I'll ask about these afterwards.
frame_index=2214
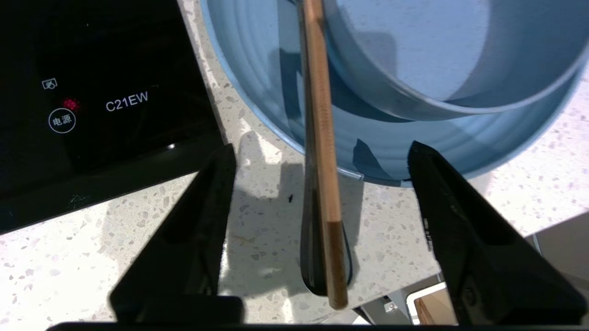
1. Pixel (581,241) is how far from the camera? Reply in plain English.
Judging by eye, pixel (581,241) is 514 millimetres from the camera.
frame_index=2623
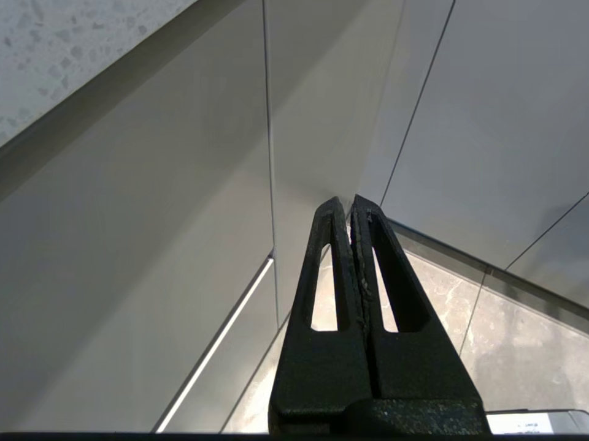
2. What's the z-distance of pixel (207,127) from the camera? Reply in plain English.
Seen from the camera, pixel (207,127) lies at a depth of 267 millimetres.
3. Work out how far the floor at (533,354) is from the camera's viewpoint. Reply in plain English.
The floor at (533,354) appears at a camera distance of 888 millimetres.
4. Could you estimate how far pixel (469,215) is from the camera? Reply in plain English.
From where the picture was taken, pixel (469,215) is about 819 millimetres away.
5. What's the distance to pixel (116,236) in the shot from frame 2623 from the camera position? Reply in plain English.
The distance between the lens and pixel (116,236) in the shot from frame 2623 is 235 millimetres.
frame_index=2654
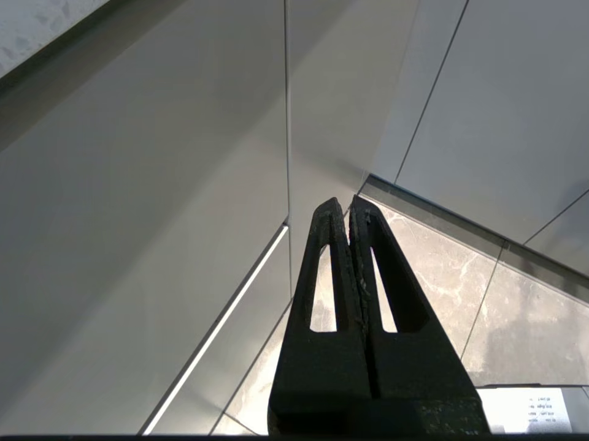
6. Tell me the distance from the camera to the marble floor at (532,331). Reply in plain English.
From the lens, the marble floor at (532,331) is about 877 millimetres away.
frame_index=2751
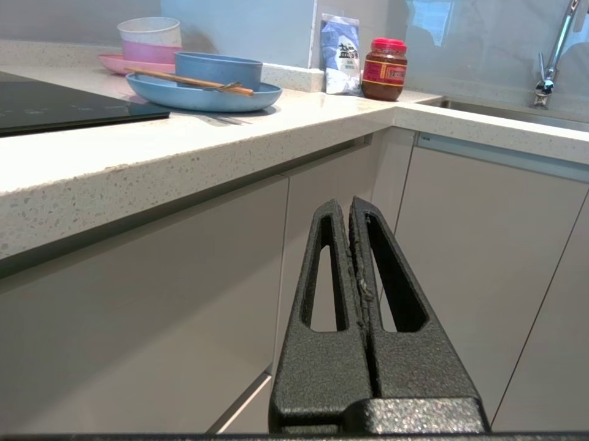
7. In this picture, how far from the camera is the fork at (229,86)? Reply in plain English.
The distance from the camera to the fork at (229,86) is 461 millimetres.
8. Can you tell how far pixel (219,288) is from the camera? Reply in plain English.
The distance from the camera to pixel (219,288) is 486 millimetres.
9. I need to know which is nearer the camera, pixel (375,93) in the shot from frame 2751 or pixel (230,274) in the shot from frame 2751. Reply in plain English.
When pixel (375,93) in the shot from frame 2751 and pixel (230,274) in the shot from frame 2751 are compared by distance to the camera, the closer is pixel (230,274) in the shot from frame 2751.
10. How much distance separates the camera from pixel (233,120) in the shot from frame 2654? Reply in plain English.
The camera is separated from pixel (233,120) in the shot from frame 2654 by 284 millimetres.
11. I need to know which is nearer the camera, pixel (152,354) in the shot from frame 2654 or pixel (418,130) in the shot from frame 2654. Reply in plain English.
Of pixel (418,130) in the shot from frame 2654 and pixel (152,354) in the shot from frame 2654, the one nearer the lens is pixel (152,354) in the shot from frame 2654.
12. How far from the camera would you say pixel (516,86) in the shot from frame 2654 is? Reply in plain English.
Looking through the camera, pixel (516,86) in the shot from frame 2654 is about 599 millimetres away.
